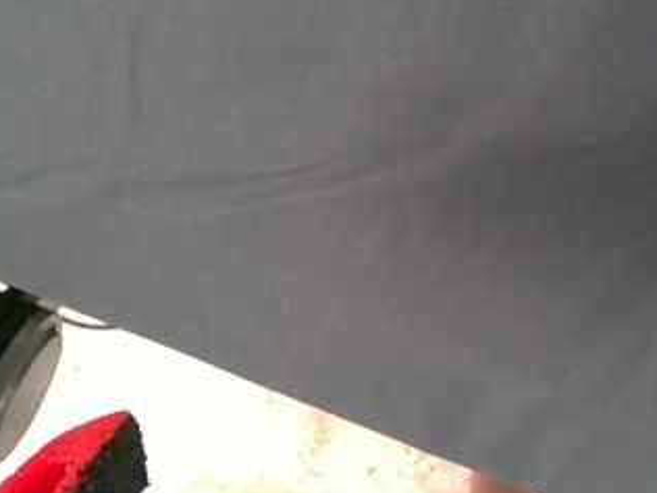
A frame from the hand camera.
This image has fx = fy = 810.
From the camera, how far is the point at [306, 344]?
25.5 centimetres

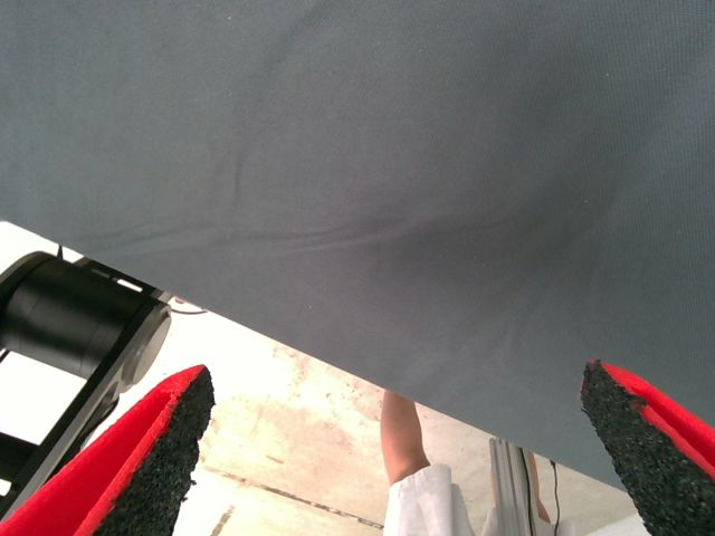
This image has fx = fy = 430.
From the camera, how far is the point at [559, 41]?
15.1 centimetres

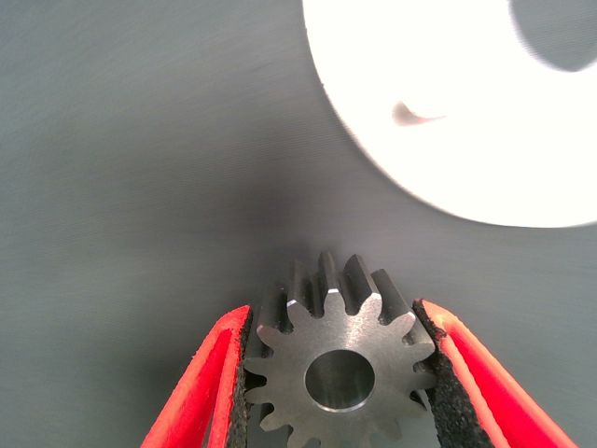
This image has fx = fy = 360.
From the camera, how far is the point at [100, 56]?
9.4 centimetres

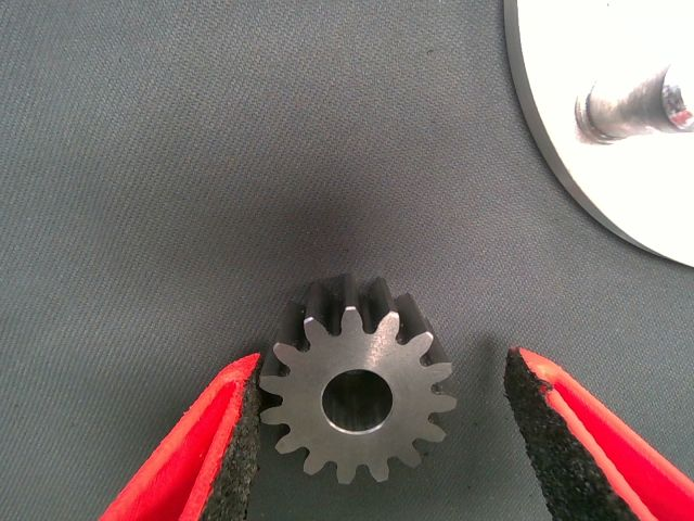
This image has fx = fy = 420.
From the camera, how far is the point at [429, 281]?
10.4 centimetres

